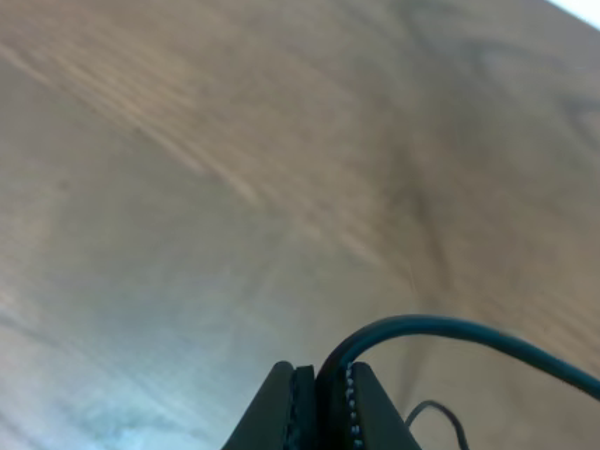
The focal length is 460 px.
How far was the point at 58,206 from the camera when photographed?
398 mm

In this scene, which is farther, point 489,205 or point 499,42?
point 499,42

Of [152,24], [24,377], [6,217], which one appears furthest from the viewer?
[152,24]

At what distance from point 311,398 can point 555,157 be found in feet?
1.432

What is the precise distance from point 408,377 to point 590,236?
222 millimetres

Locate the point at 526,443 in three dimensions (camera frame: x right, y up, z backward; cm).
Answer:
(19.3, -18.7, -37.5)

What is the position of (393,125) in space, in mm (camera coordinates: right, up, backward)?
(89, 94, -429)

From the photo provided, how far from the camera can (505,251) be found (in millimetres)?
409

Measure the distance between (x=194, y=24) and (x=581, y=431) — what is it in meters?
0.510

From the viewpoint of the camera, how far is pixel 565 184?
0.426 m

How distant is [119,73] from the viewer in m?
0.426

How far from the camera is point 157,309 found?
0.384 m

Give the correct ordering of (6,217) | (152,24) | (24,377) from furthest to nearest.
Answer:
(152,24) > (6,217) > (24,377)

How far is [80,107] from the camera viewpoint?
0.417 meters

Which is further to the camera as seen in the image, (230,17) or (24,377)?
(230,17)

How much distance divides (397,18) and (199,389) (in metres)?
0.393

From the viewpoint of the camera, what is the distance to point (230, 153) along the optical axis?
41.5 cm

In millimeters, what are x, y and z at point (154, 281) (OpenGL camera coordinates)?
(-122, -47, -389)

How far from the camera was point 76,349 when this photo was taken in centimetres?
37.5

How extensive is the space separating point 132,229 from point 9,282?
106 millimetres

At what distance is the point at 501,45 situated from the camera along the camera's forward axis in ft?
1.488

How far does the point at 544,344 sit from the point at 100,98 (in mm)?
456

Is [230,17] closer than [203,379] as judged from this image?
No
